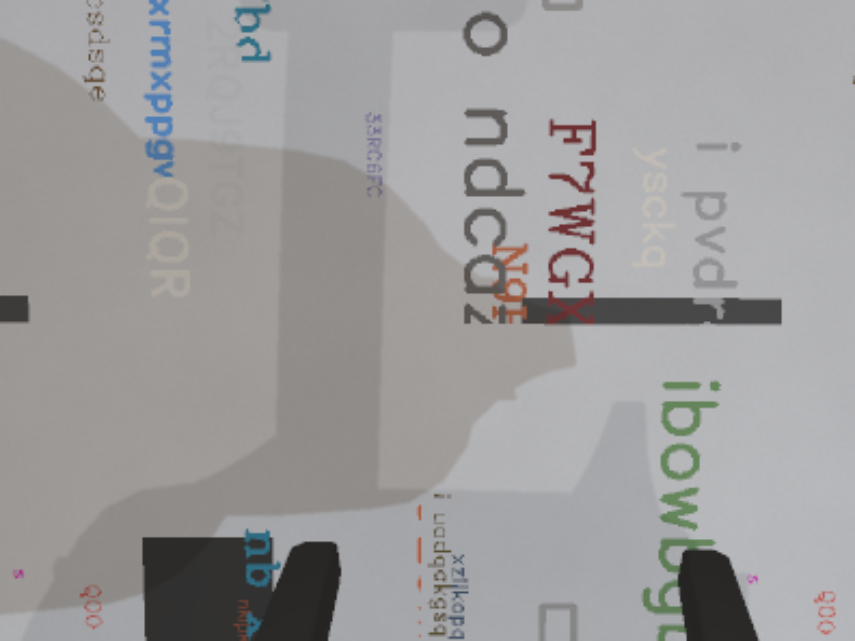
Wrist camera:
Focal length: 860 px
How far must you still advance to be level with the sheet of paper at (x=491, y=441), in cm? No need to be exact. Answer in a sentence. In the pointing direction, the distance still to close between the jaws and the sheet of paper at (x=491, y=441) is 4 cm.
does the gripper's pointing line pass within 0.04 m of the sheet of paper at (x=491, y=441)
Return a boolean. true
